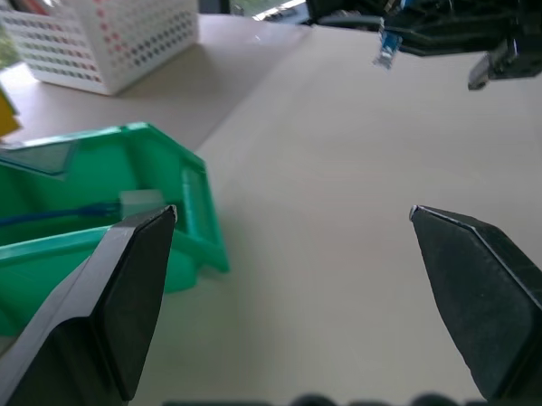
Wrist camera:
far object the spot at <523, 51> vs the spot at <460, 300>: spot at <523, 51>
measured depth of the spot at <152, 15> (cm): 49.1
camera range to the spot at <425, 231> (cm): 10.0
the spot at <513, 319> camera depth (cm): 6.6
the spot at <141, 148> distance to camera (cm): 27.0
